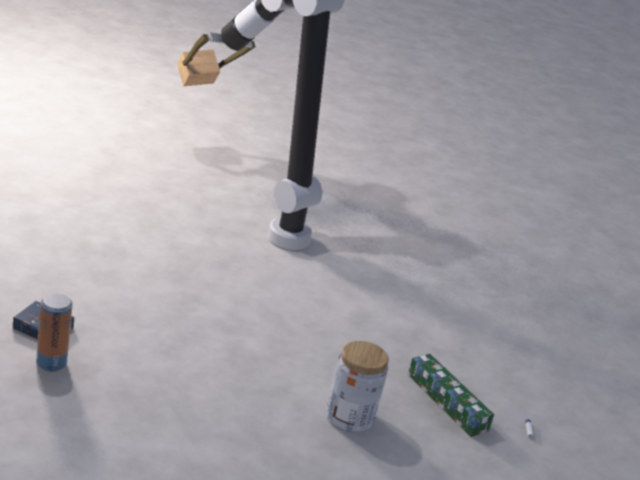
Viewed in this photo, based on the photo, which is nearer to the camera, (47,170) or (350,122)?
(47,170)

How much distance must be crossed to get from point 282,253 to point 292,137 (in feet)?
0.842

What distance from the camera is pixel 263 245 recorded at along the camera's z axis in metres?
2.482

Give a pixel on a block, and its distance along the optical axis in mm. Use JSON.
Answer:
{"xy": [199, 68], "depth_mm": 2591}

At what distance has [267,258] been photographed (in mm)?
2438

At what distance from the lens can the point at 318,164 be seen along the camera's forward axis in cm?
288.1

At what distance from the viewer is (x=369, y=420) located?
77.98 inches

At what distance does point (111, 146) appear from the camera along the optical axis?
275.2 cm

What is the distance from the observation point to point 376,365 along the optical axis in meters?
1.928

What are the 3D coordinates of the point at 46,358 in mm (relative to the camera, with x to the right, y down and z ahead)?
(-471, 204, 1956)

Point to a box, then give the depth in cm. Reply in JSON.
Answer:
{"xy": [451, 395], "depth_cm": 206.4}

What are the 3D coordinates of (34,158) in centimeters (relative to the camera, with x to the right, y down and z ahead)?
(-66.1, -18.9, 262.8)

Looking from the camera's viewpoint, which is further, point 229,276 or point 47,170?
point 47,170

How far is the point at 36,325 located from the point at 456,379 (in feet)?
2.536

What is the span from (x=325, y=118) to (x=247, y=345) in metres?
1.135

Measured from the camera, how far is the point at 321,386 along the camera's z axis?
2083 mm

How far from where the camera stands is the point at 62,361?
1971mm

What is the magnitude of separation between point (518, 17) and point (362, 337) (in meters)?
2.393

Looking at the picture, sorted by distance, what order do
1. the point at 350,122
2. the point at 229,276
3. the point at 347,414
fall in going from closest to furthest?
1. the point at 347,414
2. the point at 229,276
3. the point at 350,122
